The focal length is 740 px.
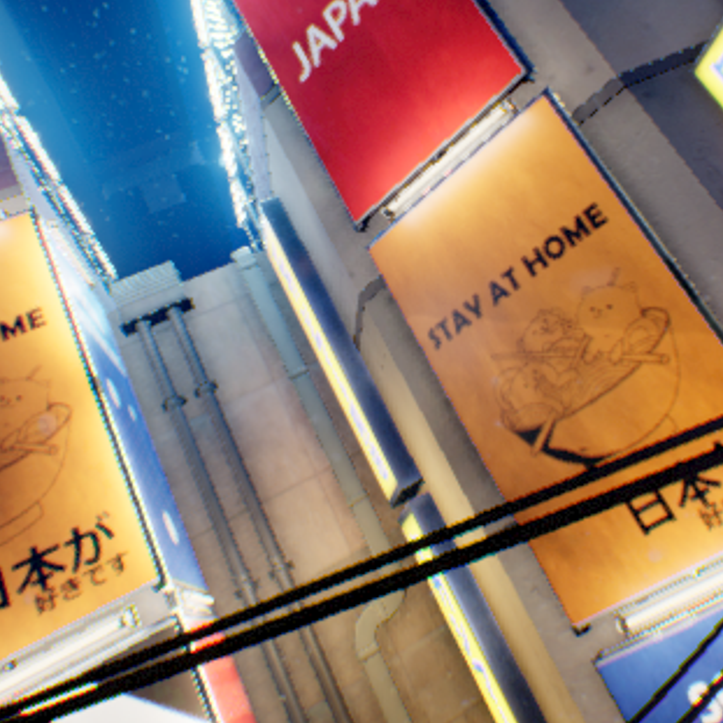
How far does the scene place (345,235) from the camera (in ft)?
28.9

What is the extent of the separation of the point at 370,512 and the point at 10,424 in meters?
5.24

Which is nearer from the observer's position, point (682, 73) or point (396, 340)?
point (682, 73)

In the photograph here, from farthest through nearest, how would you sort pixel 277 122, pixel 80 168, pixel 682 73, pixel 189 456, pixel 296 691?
pixel 80 168 > pixel 189 456 > pixel 296 691 > pixel 277 122 > pixel 682 73

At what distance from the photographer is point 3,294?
8402 mm

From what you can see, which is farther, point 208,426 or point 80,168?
point 80,168

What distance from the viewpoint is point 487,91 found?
7256 millimetres

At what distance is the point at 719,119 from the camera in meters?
6.53

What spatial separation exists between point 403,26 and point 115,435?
208 inches

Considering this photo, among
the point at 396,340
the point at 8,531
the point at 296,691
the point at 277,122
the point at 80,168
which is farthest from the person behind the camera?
the point at 80,168

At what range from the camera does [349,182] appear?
842 cm

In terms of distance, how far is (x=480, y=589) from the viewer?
9483 mm

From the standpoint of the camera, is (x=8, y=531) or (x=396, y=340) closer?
(x=8, y=531)

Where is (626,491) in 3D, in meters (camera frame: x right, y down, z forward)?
(0.61, 0.28, 1.71)

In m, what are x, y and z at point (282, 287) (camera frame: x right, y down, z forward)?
(-1.27, -1.32, 12.58)

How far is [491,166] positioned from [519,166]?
317 millimetres

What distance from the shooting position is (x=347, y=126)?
8.39 meters

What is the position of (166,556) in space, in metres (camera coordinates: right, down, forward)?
(-1.89, 1.84, 8.10)

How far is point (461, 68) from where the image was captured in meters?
7.41

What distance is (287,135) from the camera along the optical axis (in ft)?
30.3

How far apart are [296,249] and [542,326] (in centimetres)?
470

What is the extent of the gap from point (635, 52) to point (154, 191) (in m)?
27.8

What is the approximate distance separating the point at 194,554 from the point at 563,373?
18.6 feet
